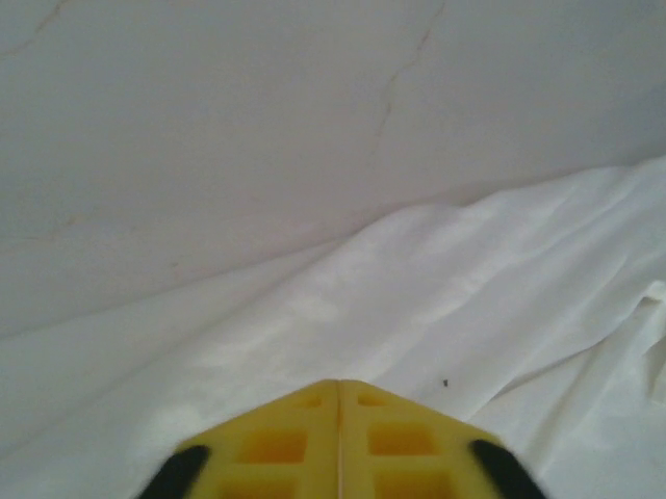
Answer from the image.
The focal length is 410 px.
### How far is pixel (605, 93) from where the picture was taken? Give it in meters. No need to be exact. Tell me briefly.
From where the picture was taken, pixel (605, 93) is about 0.31 meters away.

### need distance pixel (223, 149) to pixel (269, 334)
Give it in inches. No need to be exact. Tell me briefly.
The 3D distance between pixel (223, 149) and pixel (269, 334) comes to 3 inches.

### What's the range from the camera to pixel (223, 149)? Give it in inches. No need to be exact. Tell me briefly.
In camera coordinates, pixel (223, 149) has a depth of 7 inches.

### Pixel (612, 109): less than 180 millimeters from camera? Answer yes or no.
No.

